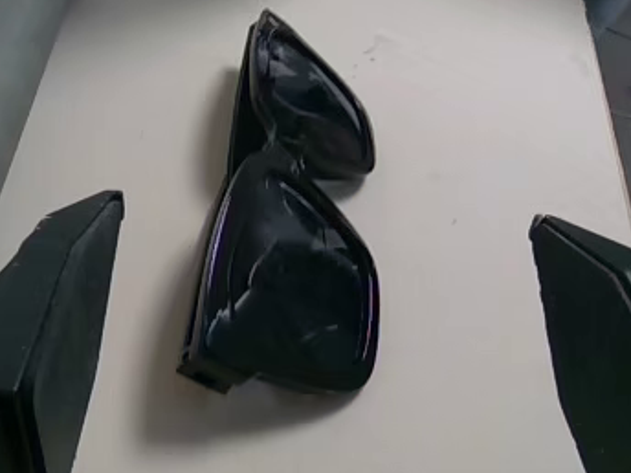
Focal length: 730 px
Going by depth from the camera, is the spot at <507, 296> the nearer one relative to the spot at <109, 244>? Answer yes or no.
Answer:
no
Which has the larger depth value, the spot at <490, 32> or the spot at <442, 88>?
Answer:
the spot at <490, 32>
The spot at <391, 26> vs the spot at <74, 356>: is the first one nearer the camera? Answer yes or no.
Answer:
no
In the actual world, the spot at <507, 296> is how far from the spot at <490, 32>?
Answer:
about 6.8in
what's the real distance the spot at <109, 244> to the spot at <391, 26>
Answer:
about 9.5in
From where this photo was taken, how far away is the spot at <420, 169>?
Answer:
about 10.2in
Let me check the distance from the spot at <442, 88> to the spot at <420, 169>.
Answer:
about 2.4in
